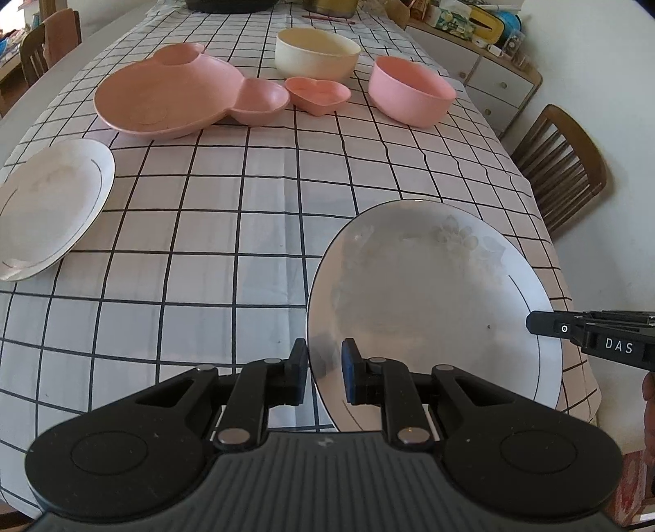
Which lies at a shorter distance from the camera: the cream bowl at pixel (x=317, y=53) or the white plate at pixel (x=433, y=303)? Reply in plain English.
The white plate is closest.

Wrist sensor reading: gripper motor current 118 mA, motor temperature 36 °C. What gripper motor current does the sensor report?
118 mA

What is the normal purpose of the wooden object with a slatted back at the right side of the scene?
It is a chair, which is normally used for sitting.

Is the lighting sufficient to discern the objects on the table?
Yes, the scene is bright enough for the objects on the table to be seen clearly.

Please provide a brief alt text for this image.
A black gripper is positioned over a table with a checked cloth, on which plates and pastel-coloured dishes are arranged.

